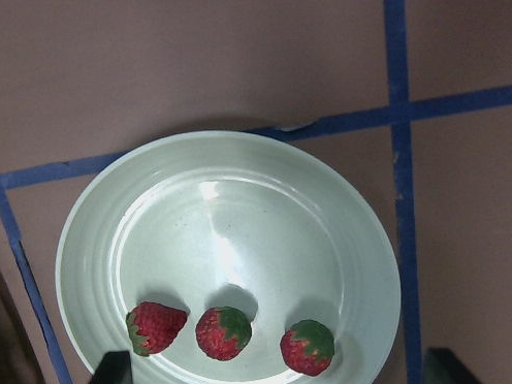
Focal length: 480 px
* **the plate located at x=204, y=219 along-axis offset from fingertips:** 12 cm
* **the small red strawberry located at x=154, y=322 along-axis offset from fingertips:** 12 cm
* **the small red strawberry located at x=154, y=322 left/right of gripper:** left
* **EE-frame vertical error the plate located at x=204, y=219:** up: 3 cm
* **the plate located at x=204, y=219 horizontal offset from tool tip:** left: 4 cm
